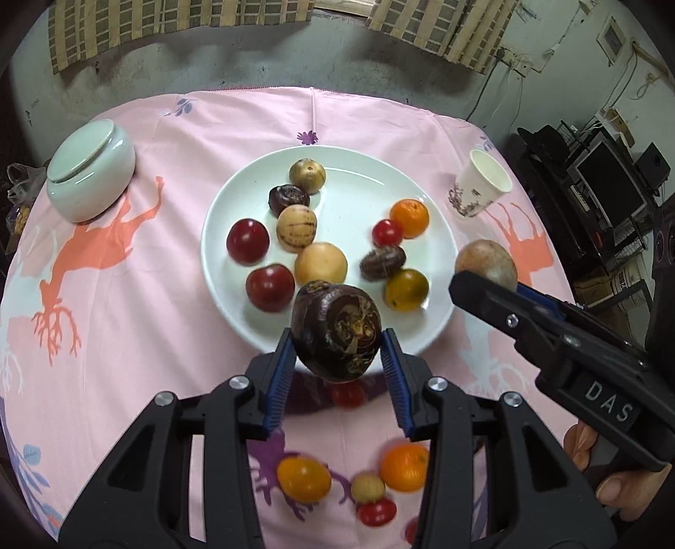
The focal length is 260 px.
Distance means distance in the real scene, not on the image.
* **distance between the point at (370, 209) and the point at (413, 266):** 8 centimeters
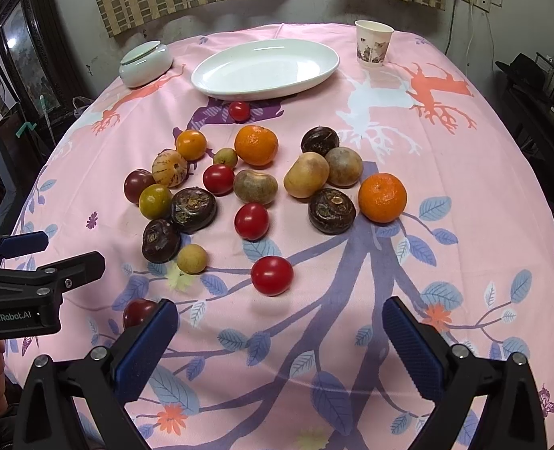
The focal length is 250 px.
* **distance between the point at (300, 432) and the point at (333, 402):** 3 centimeters
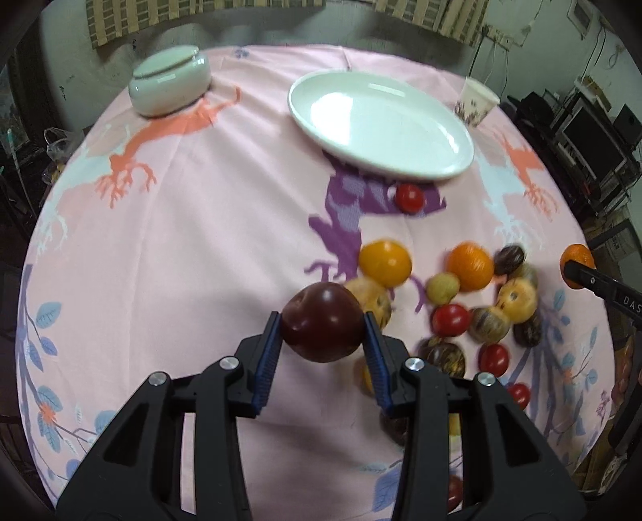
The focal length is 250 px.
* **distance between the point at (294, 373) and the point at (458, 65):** 134 centimeters
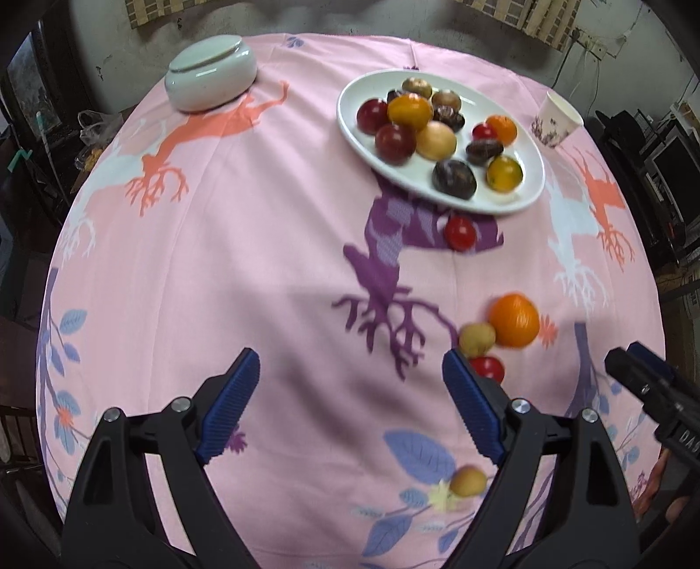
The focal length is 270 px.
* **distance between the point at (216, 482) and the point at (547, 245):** 39 centimeters
